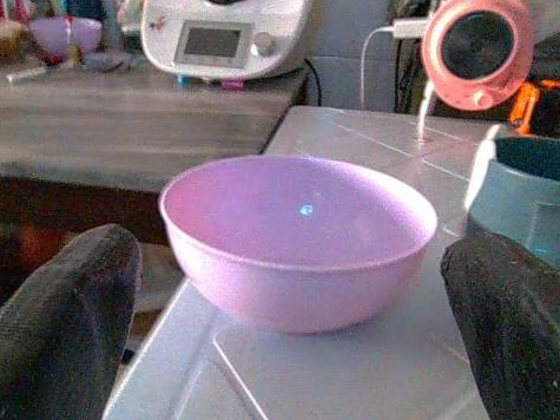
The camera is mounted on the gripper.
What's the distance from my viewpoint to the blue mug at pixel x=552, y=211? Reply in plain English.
The depth is 21.2 centimetres.
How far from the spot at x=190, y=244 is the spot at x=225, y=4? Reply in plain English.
Around 69.2 centimetres, point to point.
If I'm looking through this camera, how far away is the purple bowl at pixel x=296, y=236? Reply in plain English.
Its depth is about 29.3 centimetres.
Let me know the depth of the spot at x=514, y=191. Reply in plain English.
I'd estimate 22.0 centimetres.
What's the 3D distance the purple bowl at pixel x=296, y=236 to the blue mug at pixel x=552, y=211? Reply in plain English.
My estimate is 13.6 centimetres.
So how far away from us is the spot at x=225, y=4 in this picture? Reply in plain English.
Looks like 80.0 centimetres.
